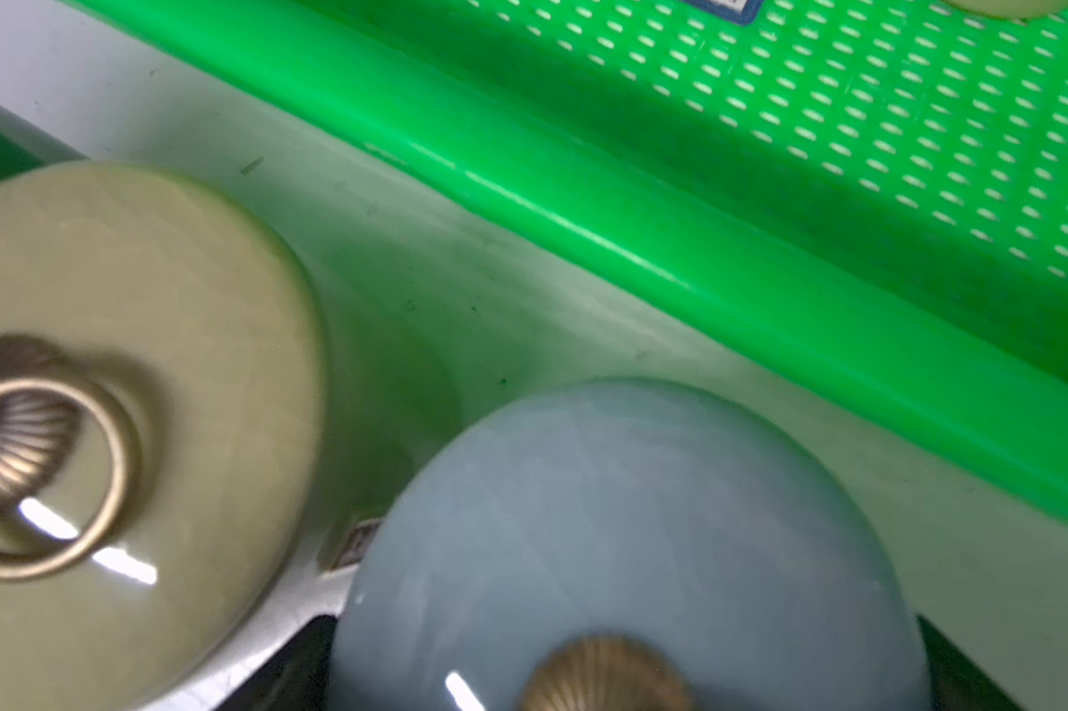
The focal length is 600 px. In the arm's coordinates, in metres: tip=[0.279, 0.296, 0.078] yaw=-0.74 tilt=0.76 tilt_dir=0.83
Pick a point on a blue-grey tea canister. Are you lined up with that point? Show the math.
Blue-grey tea canister: at (622, 561)
Spot straight below the gripper: (612, 645)
Error right in the image ≈ 0.001 m
Error up in the image ≈ 0.015 m
Image right, in the arm's axes = (cos(yaw), sin(yaw)) = (cos(-0.74), sin(-0.74)) = (0.738, -0.674)
Image up, in the arm's axes = (-sin(yaw), cos(yaw)) = (0.674, 0.738)
Move = error right × image right + error up × image up = 0.001 × (0.738, -0.674) + 0.015 × (0.674, 0.738) = (0.011, 0.010) m
Goal = tip + move = (0.279, 0.296) + (0.011, 0.010) = (0.290, 0.306) m
Length of the move = √(0.011² + 0.010²) = 0.015 m
Lined up (within 0.02 m)? 0.015 < 0.02, so yes
